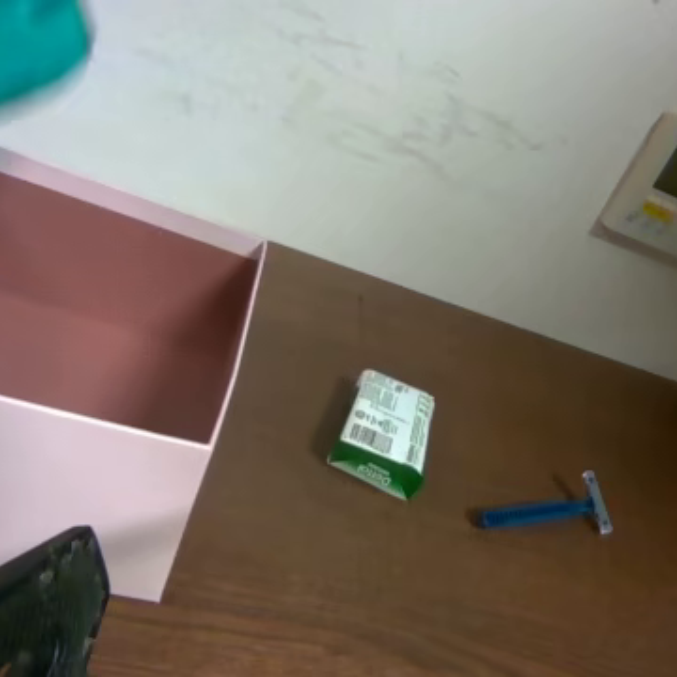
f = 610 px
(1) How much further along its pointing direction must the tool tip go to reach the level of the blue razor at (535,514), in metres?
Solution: 0.247 meters from the fingertips.
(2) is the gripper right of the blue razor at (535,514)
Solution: no
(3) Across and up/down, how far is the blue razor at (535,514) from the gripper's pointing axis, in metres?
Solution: The gripper should go 0.090 meters to the right and 0.203 meters down.
